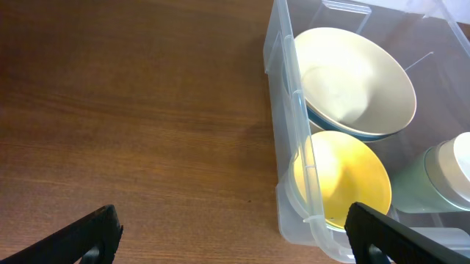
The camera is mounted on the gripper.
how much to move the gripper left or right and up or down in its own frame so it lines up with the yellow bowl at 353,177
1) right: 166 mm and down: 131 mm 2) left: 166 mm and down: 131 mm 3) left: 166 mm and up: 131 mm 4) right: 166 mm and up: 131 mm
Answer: 1
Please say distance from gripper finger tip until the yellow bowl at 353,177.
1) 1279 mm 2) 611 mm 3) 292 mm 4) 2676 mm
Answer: 3
